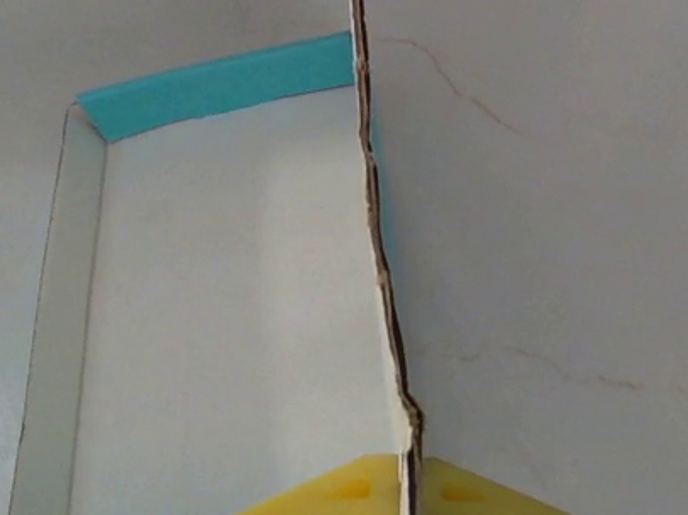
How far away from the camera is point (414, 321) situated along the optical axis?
27.4cm

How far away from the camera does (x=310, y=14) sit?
34.1 centimetres

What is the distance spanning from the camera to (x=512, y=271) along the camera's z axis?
0.275 meters

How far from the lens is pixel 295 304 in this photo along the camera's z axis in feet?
0.928

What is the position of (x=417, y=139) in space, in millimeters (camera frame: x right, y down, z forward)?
(34, -54, 305)

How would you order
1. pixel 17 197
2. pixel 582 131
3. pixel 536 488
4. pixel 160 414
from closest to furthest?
pixel 536 488
pixel 160 414
pixel 582 131
pixel 17 197

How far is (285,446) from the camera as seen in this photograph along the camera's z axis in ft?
0.857

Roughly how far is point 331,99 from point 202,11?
0.298 feet

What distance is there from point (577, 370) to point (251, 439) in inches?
5.15

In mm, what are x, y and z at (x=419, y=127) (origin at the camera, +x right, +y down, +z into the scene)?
(35, -60, 307)

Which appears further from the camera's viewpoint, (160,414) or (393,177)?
(393,177)

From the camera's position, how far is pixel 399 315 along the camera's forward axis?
27.5 cm

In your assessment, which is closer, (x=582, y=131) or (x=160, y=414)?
(x=160, y=414)

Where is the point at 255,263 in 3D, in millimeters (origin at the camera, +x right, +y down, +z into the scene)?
(-38, 3, 292)

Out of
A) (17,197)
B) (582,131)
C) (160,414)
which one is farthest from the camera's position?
(17,197)

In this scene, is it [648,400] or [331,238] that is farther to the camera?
[331,238]

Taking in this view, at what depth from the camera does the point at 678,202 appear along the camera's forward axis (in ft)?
0.907

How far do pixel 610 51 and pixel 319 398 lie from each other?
21.2cm

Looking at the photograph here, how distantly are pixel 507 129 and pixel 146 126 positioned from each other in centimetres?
16.6

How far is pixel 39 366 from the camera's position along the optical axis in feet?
0.943

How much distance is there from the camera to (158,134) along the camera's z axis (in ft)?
1.062

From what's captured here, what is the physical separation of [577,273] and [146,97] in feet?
0.665

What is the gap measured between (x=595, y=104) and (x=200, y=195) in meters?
0.186
